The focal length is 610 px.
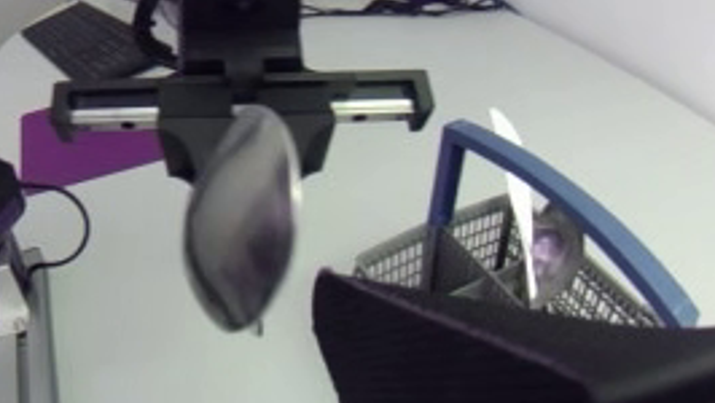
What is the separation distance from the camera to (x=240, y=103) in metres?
0.241

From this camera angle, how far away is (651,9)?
835 mm

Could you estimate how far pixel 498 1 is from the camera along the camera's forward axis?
1.135 metres

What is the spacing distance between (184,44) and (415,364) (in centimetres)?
18.3

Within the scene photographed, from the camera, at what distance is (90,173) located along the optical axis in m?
0.729

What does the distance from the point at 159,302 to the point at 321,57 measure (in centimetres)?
56.0

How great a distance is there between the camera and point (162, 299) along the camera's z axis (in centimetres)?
55.8

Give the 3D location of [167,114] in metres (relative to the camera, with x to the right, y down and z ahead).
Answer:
(-0.073, -0.034, 0.227)

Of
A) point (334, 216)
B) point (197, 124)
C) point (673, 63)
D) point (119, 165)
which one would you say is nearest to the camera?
point (197, 124)

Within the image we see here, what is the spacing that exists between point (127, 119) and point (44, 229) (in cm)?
48.2

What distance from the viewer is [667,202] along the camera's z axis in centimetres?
65.3

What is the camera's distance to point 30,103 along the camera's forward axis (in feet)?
2.948

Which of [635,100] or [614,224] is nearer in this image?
[614,224]

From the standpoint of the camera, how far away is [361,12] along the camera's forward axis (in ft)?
3.725

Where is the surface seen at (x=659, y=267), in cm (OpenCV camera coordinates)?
(15.2, 3.5, 27.6)

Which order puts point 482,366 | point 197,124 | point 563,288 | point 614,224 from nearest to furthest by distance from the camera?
point 482,366 < point 197,124 < point 614,224 < point 563,288

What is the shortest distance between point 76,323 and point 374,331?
1.697 feet

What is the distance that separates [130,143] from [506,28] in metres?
0.691

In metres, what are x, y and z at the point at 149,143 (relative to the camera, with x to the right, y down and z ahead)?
(-0.277, -0.076, 0.781)

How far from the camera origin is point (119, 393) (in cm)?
46.6

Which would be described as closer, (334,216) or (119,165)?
(334,216)

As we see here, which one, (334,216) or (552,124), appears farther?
(552,124)
